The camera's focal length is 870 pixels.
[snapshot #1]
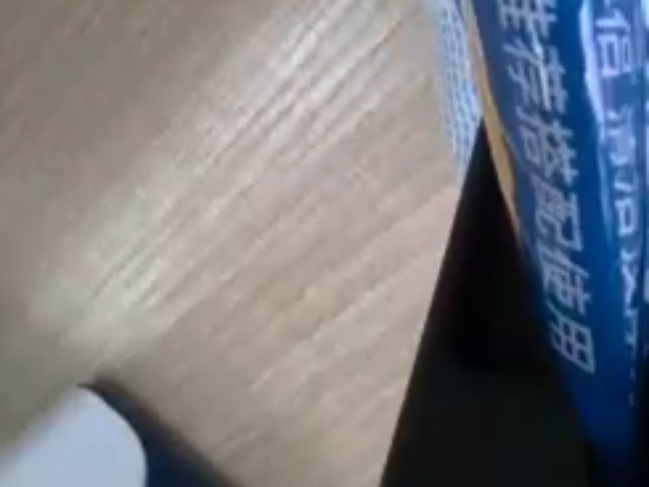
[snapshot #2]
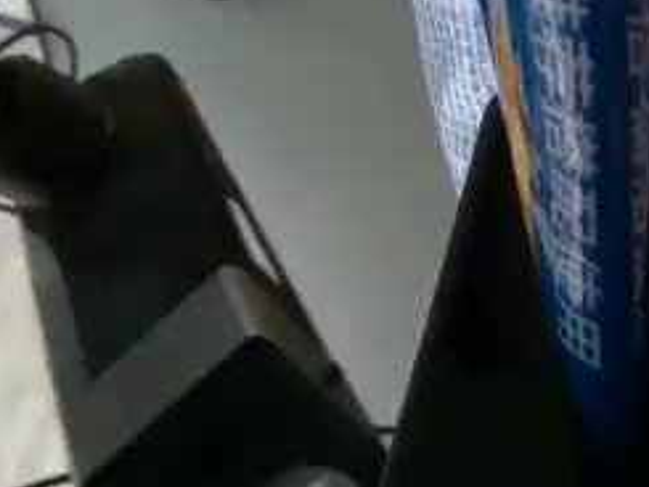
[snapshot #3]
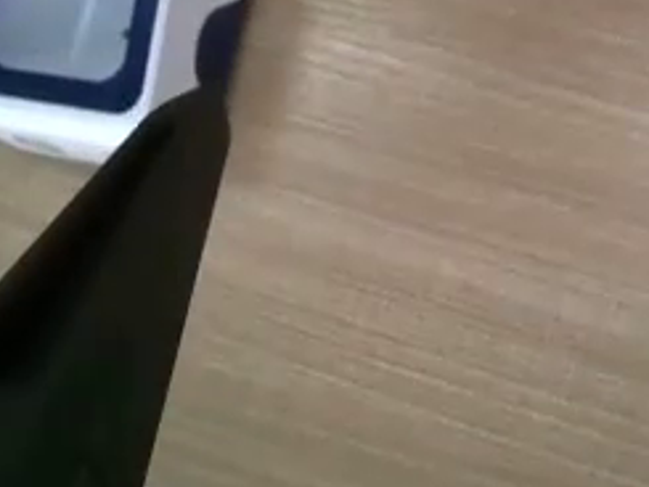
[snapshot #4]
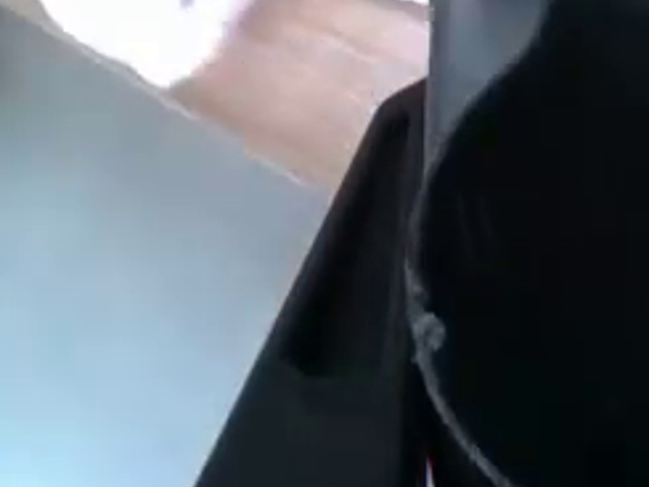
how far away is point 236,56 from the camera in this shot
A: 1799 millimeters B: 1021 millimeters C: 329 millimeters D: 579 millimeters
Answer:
D
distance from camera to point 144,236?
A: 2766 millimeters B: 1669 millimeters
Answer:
B
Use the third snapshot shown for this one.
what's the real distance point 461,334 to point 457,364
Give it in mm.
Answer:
11 millimeters.
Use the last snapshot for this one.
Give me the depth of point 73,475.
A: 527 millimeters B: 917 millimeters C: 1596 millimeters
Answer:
C
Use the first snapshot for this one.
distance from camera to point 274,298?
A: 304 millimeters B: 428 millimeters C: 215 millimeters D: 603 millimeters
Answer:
C
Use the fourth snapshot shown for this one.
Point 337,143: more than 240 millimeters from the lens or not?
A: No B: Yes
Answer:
B
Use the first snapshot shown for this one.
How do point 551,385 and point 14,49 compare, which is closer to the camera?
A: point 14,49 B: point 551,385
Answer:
B
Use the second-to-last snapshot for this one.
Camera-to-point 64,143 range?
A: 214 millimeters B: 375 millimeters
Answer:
B
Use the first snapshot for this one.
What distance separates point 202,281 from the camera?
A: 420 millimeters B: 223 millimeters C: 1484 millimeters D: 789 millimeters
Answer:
B
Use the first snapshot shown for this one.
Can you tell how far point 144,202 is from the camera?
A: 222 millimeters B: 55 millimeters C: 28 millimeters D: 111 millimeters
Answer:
A
